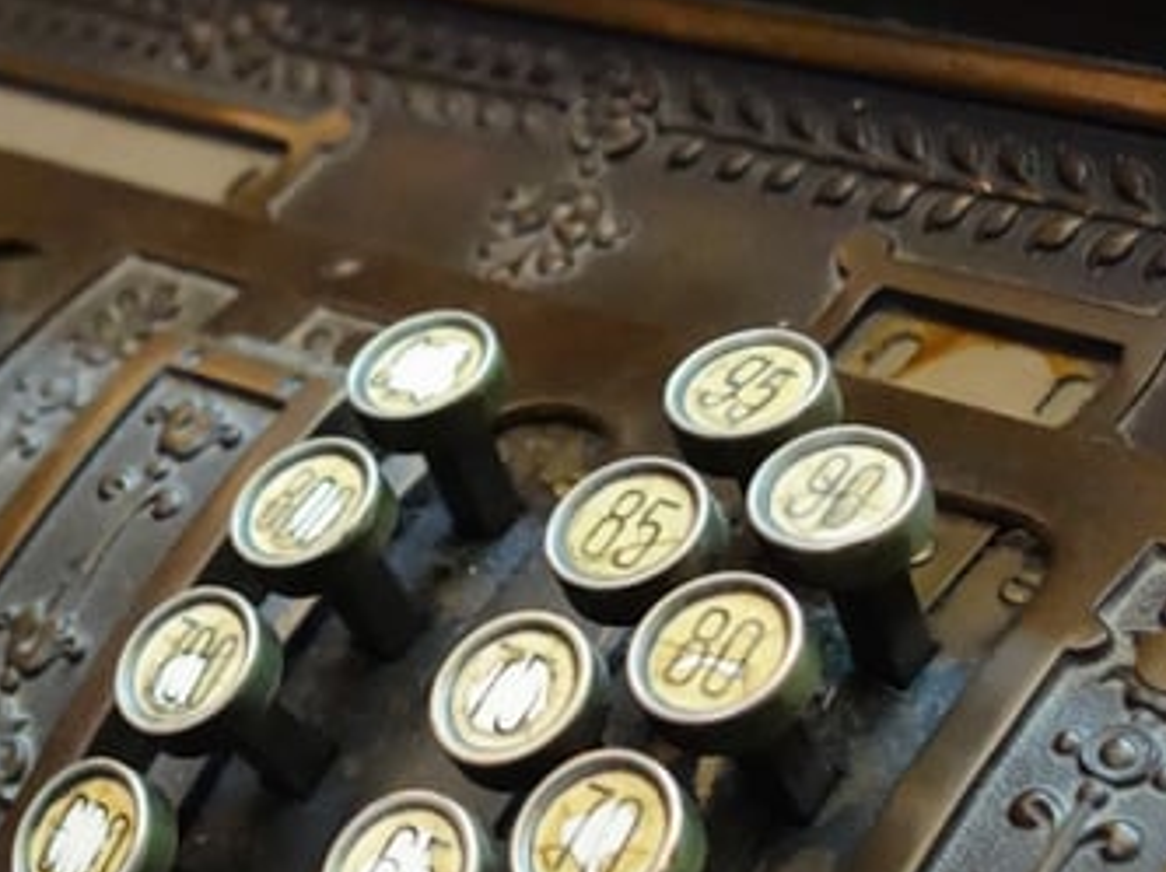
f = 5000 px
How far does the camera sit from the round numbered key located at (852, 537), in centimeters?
51.0

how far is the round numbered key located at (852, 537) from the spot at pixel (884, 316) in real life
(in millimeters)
67

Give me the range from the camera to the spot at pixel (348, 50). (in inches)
25.8

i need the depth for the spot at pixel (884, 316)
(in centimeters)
57.3

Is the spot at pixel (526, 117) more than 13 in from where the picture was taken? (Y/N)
Y

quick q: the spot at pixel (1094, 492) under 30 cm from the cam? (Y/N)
N

